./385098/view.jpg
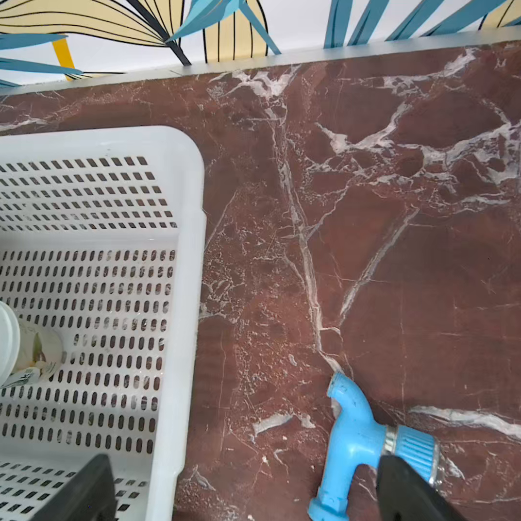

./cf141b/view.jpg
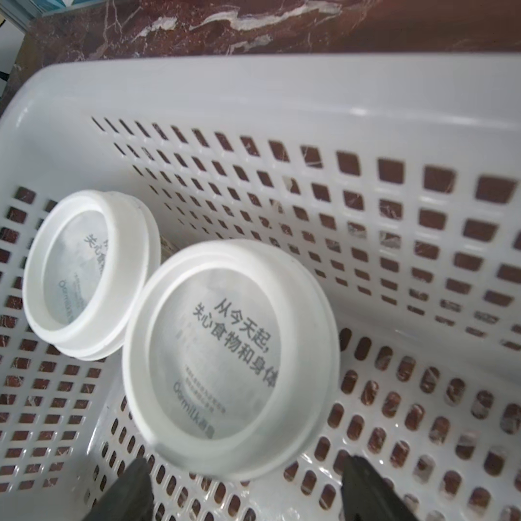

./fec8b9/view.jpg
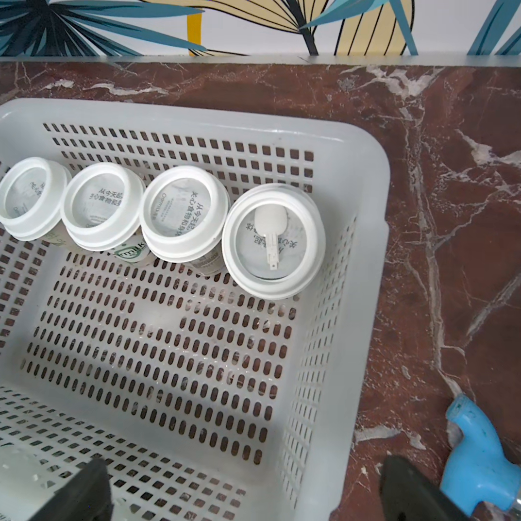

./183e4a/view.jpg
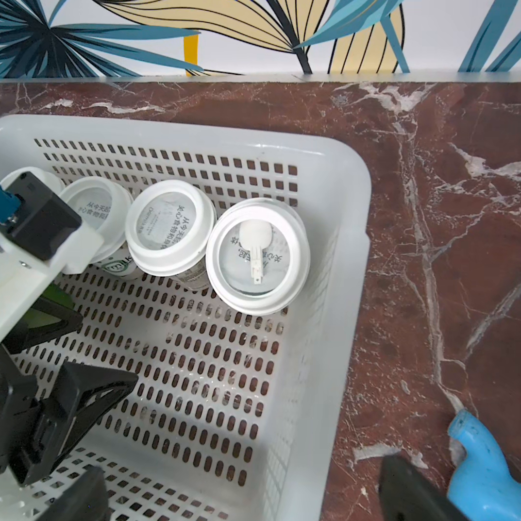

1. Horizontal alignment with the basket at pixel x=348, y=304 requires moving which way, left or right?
Should be right.
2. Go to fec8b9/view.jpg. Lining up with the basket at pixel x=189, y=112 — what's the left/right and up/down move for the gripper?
Shift it 0.042 m to the left and 0.087 m up.
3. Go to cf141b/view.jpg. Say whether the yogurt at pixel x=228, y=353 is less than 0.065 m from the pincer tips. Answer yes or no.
yes
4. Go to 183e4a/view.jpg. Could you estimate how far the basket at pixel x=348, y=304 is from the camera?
It's about 0.174 m away.
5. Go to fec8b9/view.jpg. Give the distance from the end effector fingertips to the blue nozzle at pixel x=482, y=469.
About 0.200 m straight-line.
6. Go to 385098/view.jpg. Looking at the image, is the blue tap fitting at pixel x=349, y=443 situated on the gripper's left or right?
For the blue tap fitting at pixel x=349, y=443, it's right.
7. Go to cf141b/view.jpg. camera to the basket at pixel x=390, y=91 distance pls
The basket at pixel x=390, y=91 sits about 0.067 m away.
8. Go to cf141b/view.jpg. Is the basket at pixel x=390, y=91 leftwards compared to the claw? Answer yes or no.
no
